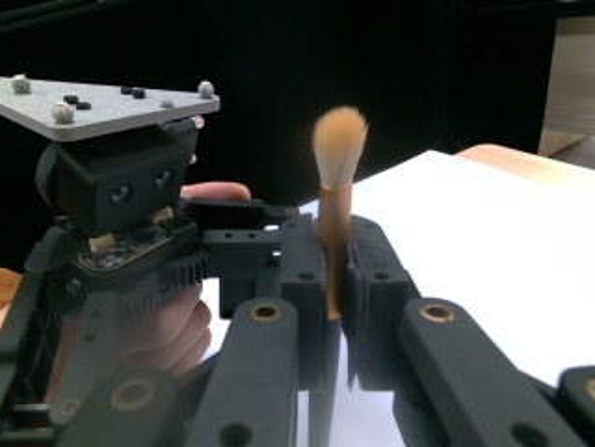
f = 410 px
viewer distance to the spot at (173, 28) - 0.97 meters
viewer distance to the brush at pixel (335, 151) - 0.08 meters
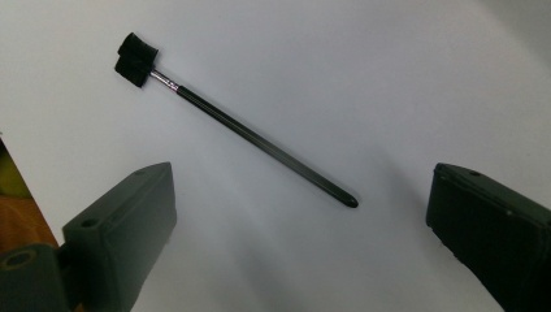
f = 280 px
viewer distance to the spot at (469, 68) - 0.13 meters
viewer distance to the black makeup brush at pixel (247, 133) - 0.15 meters
